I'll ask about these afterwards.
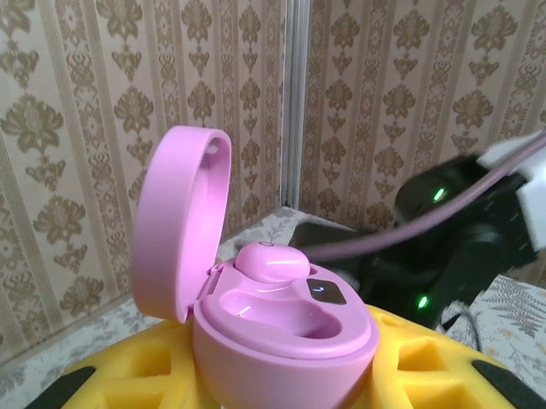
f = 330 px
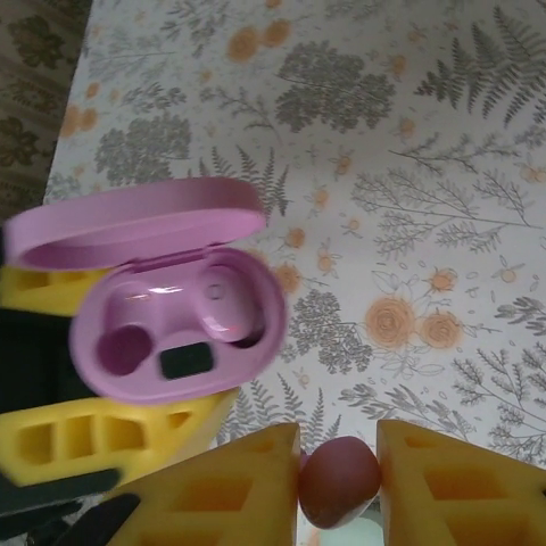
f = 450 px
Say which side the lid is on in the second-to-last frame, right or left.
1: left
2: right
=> 1
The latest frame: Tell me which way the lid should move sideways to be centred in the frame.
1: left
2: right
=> 2
